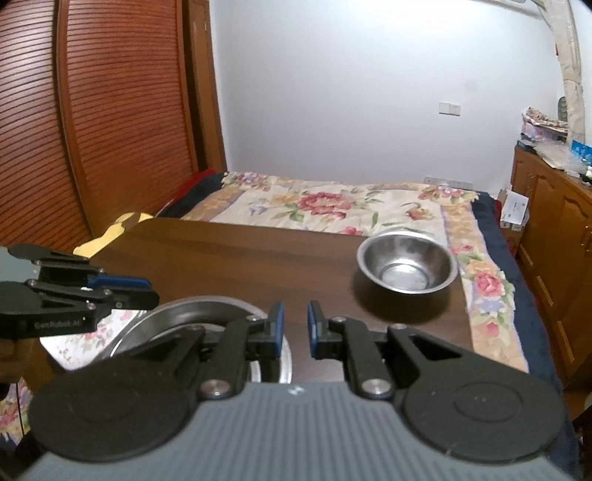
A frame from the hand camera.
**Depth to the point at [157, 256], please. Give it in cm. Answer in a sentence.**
The point at [157, 256] has a depth from the camera of 45.5 centimetres.

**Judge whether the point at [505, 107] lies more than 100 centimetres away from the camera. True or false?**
true

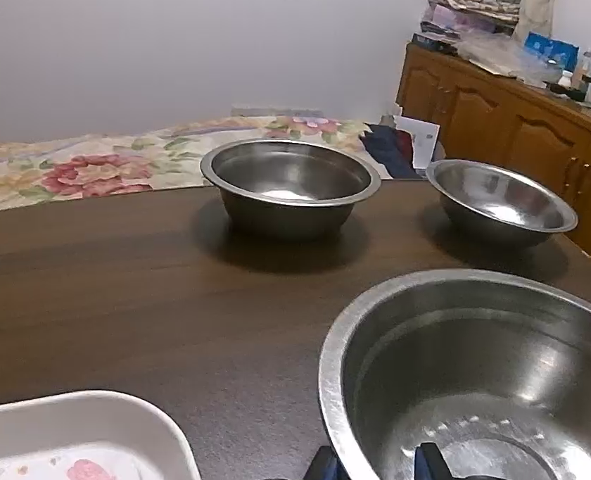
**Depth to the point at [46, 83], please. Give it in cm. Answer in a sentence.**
The point at [46, 83] has a depth from the camera of 189.1 centimetres.

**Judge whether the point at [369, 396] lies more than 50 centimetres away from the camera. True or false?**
false

